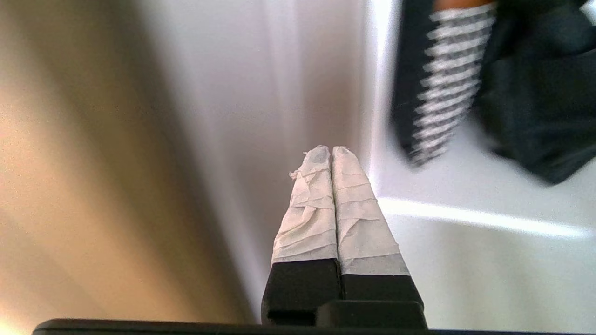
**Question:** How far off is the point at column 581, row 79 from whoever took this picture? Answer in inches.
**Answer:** 15 inches

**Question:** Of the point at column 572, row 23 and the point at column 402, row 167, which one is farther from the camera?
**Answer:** the point at column 402, row 167

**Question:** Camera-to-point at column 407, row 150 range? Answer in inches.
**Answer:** 23 inches

